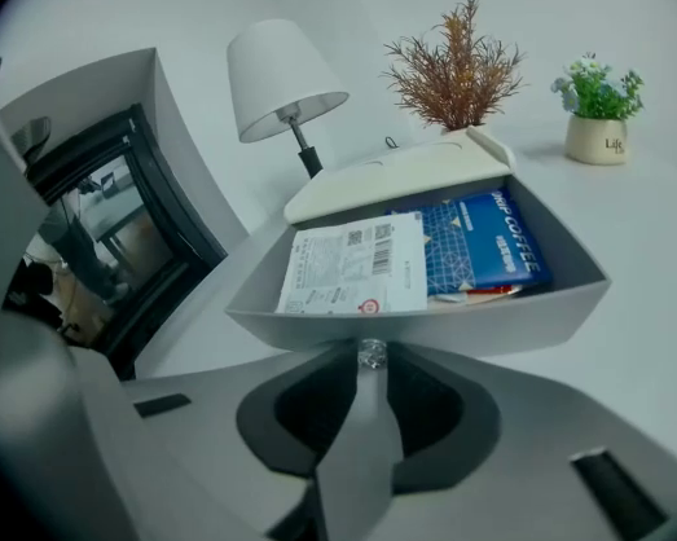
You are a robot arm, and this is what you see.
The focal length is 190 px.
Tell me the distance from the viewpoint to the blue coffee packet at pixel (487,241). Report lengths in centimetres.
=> Somewhere near 11.4 centimetres.
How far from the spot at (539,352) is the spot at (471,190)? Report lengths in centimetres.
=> I get 14.2 centimetres.
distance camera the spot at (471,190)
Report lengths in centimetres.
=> About 14.2 centimetres.
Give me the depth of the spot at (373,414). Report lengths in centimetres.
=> It's about 10.5 centimetres away.
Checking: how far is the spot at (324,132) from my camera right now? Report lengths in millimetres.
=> Somewhere near 771 millimetres.
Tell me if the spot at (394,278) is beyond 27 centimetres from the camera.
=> No
